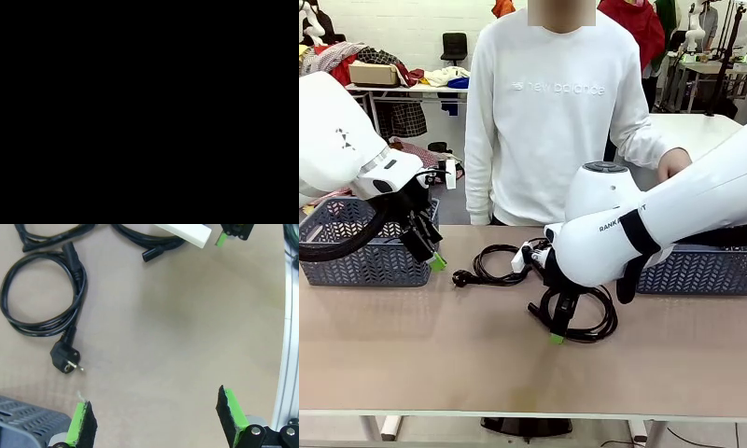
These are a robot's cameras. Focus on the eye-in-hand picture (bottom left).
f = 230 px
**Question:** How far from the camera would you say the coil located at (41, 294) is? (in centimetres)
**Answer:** 33 cm

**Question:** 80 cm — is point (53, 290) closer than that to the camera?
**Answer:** Yes

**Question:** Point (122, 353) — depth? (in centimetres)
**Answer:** 32 cm

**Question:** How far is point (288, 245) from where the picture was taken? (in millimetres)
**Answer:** 482 mm

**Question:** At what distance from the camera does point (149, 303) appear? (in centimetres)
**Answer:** 33 cm

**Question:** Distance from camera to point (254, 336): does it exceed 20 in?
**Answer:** No

